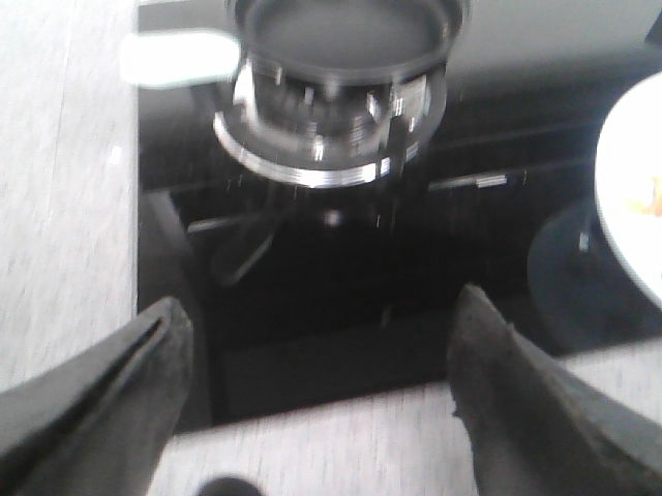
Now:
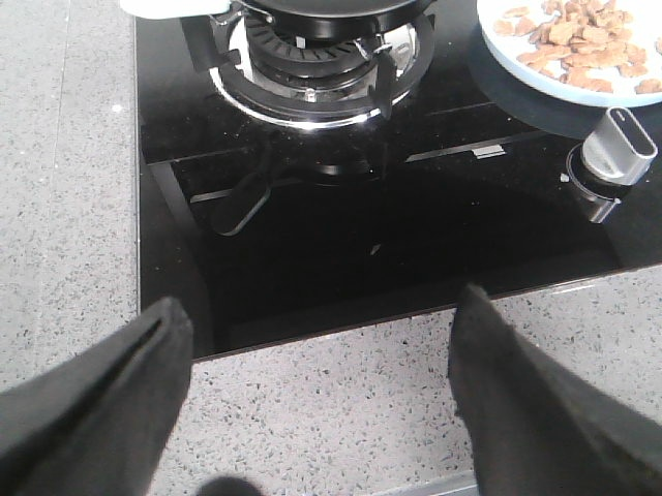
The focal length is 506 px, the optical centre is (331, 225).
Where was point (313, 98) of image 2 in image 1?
[321, 154]
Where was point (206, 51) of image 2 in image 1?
[211, 102]
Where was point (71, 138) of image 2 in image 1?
[67, 188]
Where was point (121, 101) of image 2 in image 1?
[121, 149]
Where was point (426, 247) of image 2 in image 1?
[439, 315]
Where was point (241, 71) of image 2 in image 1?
[246, 125]
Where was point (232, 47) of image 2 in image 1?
[237, 96]
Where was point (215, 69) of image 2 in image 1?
[220, 119]
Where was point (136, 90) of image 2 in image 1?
[136, 136]
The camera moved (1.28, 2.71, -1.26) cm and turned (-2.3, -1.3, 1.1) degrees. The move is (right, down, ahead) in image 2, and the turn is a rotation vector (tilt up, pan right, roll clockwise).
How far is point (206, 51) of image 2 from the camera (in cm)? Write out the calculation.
In image 1: (211, 102)
Lens distortion: small
With the camera's turn undone = (211, 102) rotated by (2.3, 1.3, -1.1) degrees = (219, 83)
Parallax in y = 83 - 51 = 32 px
Pixels from centre = 83 - 225 = -142 px
Depth = (focal length × move down - pixels from centre × move ahead) / parallax = (506 × 2.71 - (-142) × (-1.26)) / 32 = (1371.26 - 178.92) / 32 = 1192.34 / 32 = 37.3 cm
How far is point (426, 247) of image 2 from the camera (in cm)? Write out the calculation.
In image 1: (439, 315)
Lens distortion: small
With the camera's turn undone = (439, 315) rotated by (2.3, 1.3, -1.1) degrees = (452, 292)
Parallax in y = 292 - 247 = 45 px
Pixels from centre = 292 - 225 = 67 px
Depth = (focal length × move down - pixels from centre × move ahead) / parallax = (506 × 2.71 - 67 × (-1.26)) / 45 = (1371.26 - (-84.42)) / 45 = 1455.68 / 45 = 32.3 cm
